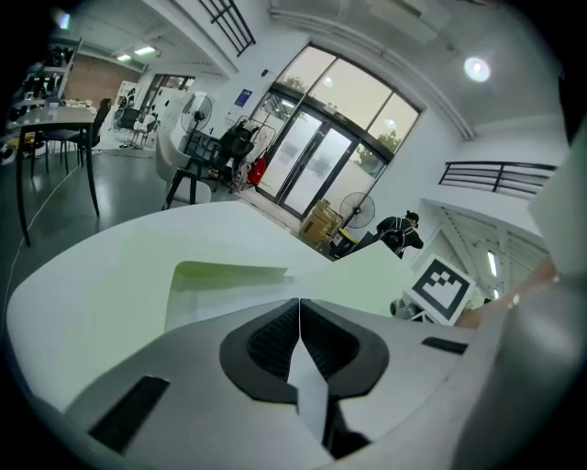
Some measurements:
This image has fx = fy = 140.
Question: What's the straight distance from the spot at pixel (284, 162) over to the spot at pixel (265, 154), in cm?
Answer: 49.5 cm.

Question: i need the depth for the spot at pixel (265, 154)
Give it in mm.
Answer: 2931 mm.

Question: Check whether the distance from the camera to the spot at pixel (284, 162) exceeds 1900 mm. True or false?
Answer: True.

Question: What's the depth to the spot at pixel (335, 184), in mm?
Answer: 3197 mm.

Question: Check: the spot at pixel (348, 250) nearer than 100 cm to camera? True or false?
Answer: False.

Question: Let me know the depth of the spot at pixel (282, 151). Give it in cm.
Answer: 303.1 cm.

